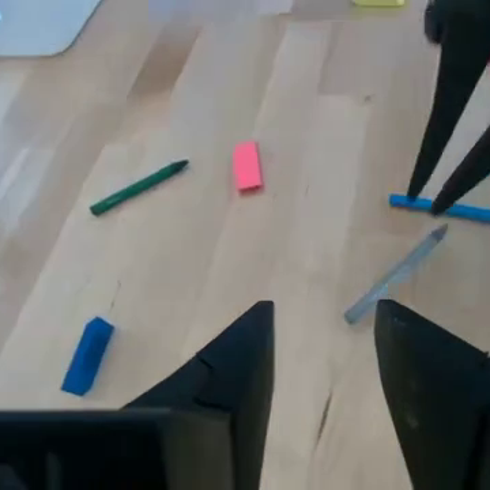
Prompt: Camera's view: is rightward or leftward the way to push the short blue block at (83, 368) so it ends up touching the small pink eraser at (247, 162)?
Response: rightward

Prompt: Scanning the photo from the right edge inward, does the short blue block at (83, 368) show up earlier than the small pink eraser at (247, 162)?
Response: no

